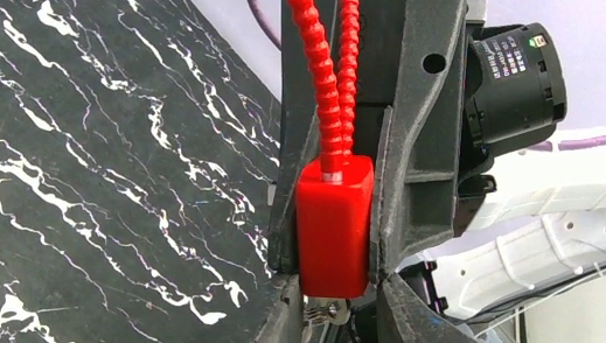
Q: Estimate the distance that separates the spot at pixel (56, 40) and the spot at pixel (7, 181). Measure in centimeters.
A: 17.7
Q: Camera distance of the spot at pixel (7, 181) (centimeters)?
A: 41.7
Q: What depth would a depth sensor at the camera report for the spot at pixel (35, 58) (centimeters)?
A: 50.0
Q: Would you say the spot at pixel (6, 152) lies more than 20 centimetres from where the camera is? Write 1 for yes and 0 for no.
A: 1
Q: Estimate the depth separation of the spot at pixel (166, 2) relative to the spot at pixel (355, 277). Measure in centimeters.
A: 57.0
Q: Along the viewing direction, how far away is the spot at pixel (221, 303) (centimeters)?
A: 50.6
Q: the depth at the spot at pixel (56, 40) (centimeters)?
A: 52.9
